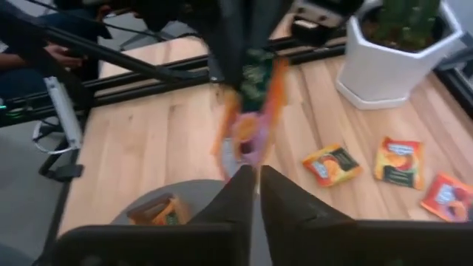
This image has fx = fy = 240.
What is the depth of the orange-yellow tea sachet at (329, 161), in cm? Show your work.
Physical span ≈ 6.0 cm
Opposite edges: (324, 149), (339, 181)
Span in the image = √((339 − 324)² + (181 − 149)²) = 35 px
Distance from the camera = focal length × physical span / span in the image = 240 × 6.0 / 35 = 41.1 cm
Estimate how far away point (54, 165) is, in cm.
149.9
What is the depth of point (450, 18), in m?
0.324
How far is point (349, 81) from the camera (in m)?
0.414
